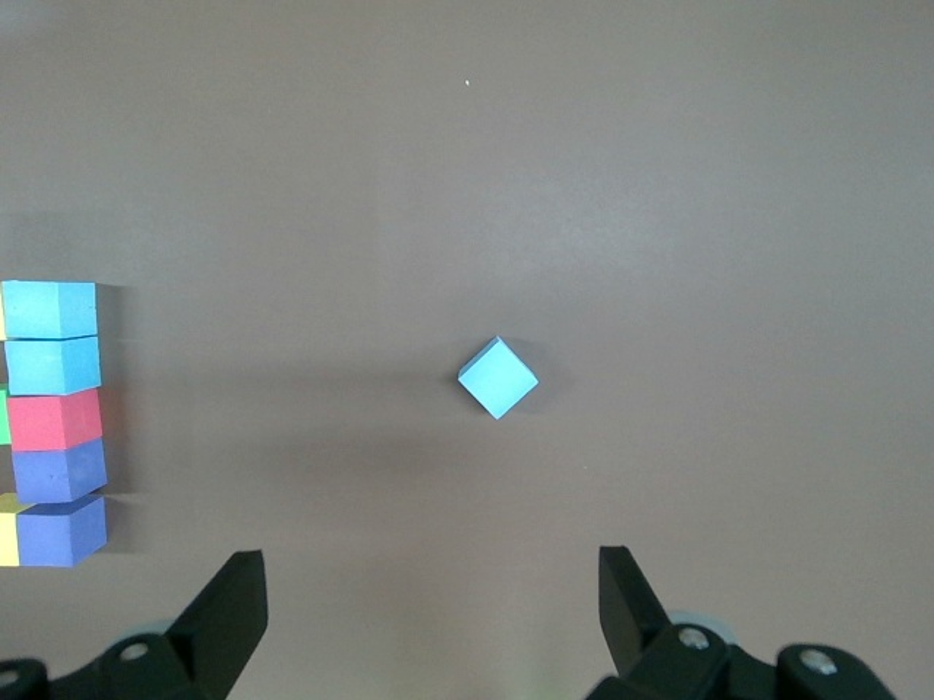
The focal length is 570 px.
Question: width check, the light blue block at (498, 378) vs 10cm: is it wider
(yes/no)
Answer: No.

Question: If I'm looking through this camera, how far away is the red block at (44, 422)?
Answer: 607mm.

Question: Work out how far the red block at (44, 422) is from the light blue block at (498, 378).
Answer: 494mm.

